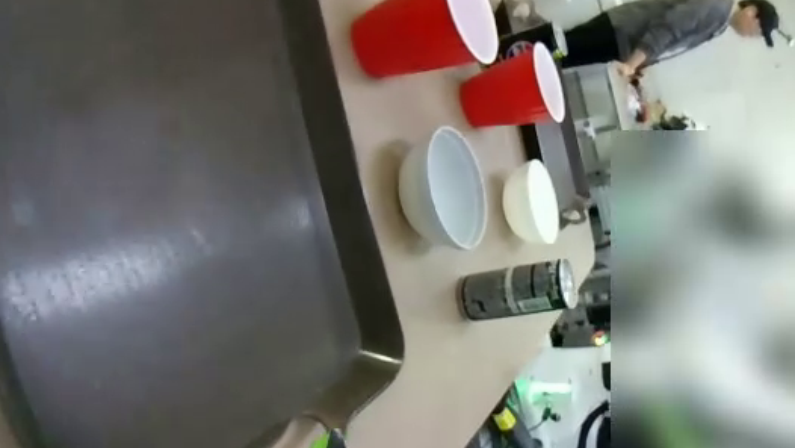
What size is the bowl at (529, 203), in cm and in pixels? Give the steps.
True size ≈ 9.6 cm
Edges: (530, 162), (530, 241)
Apparent size = 241 − 162 = 79 px
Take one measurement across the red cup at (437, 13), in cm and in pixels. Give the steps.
True size ≈ 12.0 cm
Edges: (354, 25), (489, 7)
Apparent size = √((489 − 354)² + (25 − 7)²) = 136 px
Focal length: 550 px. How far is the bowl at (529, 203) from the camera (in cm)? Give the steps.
Distance from the camera = focal length × true size ÷ apparent size = 550 × 9.6 ÷ 79 = 66.8 cm
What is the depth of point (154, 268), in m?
0.27
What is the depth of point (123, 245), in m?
0.25
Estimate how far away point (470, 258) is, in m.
0.59
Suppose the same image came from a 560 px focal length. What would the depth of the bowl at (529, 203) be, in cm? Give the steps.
Distance from the camera = focal length × true size ÷ apparent size = 560 × 9.6 ÷ 79 = 68.1 cm
